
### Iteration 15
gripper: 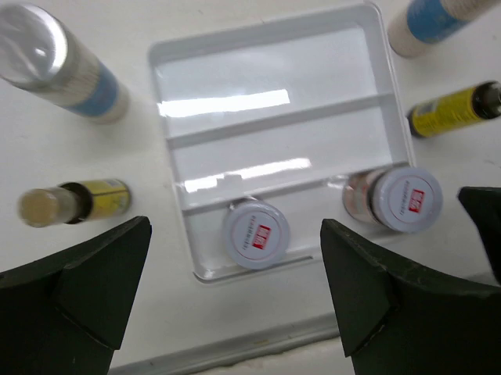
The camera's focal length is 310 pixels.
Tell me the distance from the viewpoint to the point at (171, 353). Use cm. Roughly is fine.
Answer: 37
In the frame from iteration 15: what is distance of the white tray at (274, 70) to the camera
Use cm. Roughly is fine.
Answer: 37

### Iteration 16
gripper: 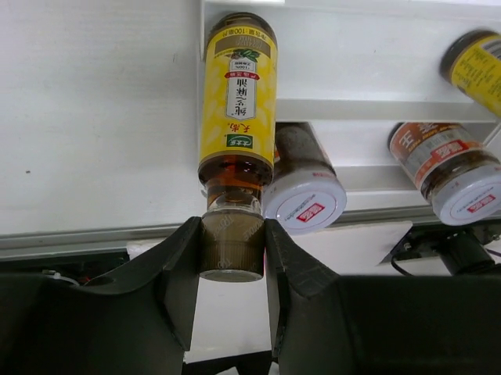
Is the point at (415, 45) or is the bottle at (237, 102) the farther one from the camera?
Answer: point at (415, 45)
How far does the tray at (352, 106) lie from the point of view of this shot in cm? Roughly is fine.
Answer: 27

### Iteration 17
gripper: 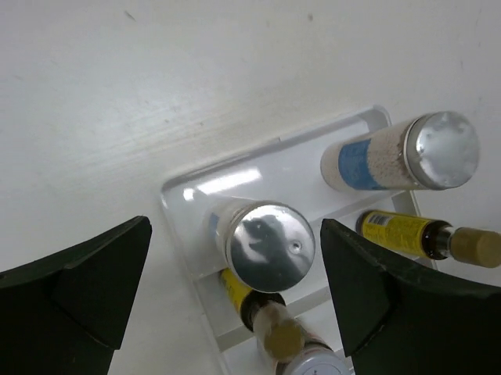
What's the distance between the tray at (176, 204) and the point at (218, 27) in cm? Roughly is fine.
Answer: 20
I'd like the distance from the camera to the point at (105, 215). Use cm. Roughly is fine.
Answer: 31
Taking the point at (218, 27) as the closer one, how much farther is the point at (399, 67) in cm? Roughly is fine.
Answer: 6
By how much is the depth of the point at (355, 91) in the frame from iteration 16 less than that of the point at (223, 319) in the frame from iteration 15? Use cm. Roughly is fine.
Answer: 11
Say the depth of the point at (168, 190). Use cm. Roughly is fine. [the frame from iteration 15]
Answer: 37
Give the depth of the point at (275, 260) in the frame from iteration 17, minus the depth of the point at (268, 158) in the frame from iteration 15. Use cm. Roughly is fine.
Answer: -19
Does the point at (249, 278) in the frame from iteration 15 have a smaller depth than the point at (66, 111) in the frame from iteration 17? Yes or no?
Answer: no
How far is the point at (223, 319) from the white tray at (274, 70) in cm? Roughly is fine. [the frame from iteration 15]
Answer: 31
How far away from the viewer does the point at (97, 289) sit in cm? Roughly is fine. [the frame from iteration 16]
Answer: 6
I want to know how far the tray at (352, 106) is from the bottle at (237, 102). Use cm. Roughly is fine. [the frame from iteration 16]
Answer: 16
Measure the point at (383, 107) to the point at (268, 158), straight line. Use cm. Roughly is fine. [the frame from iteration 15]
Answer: 15
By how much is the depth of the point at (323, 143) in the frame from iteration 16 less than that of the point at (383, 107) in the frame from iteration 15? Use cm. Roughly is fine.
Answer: 6
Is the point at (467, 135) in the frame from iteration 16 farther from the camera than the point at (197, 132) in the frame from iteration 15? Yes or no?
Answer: no
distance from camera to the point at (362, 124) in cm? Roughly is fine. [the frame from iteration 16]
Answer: 30
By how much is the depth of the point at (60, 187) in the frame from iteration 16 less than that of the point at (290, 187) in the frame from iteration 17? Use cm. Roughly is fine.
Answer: 6
